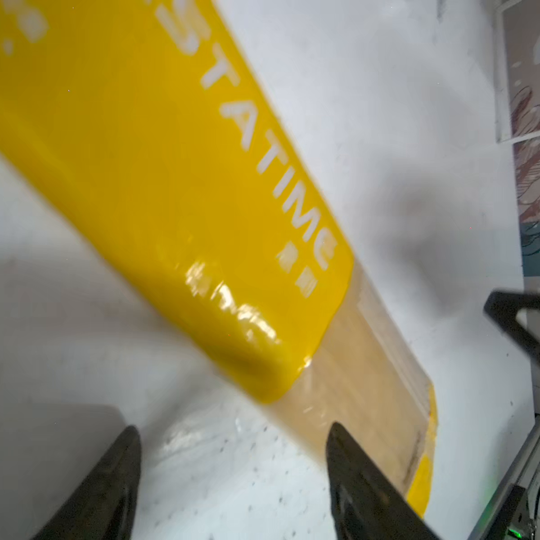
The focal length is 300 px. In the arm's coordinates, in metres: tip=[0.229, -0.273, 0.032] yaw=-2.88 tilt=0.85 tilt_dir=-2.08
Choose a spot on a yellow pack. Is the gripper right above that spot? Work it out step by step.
Yellow pack: at (112, 94)
Going straight down, the gripper lands at: (192, 418)
Gap right in the picture: about -0.038 m
Gap up in the picture: about 0.091 m
Picture right, in the arm's axes = (cos(yaw), sin(yaw)) = (cos(-2.88), sin(-2.88)) = (-0.966, -0.259)
Picture up, in the arm's axes = (-sin(yaw), cos(yaw)) = (0.259, -0.966)
Move = gap right * picture right + gap up * picture up = -0.038 * (-0.966, -0.259) + 0.091 * (0.259, -0.966) = (0.060, -0.078) m
Target = tip + move = (0.229, -0.273) + (0.060, -0.078) = (0.289, -0.351) m
Distance to move = sqrt(0.060^2 + (-0.078)^2) = 0.098 m
Lined up (within 0.02 m)? 0.098 >= 0.02, so no
